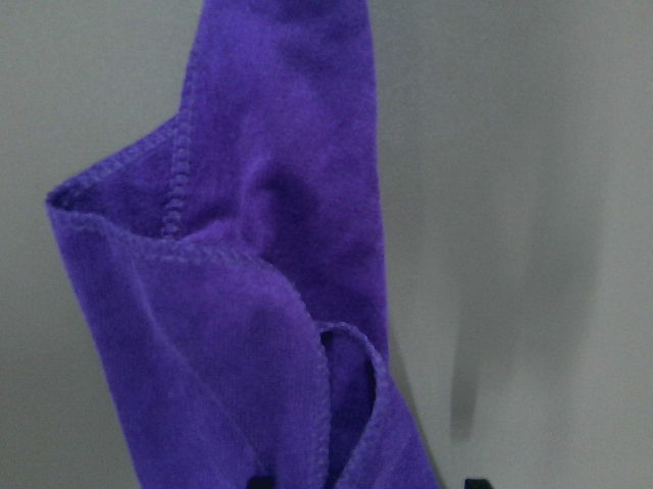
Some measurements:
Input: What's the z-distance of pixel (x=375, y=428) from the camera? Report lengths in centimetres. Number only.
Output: 14.5
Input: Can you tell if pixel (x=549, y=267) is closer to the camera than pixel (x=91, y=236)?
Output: No
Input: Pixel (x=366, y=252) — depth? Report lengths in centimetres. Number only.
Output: 15.0
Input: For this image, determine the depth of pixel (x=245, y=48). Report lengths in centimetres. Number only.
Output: 13.9
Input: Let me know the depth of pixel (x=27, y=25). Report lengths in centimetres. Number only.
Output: 14.6
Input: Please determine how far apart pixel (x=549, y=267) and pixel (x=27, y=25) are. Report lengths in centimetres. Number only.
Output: 18.8
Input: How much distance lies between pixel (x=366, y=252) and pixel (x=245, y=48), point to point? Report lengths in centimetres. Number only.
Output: 7.2
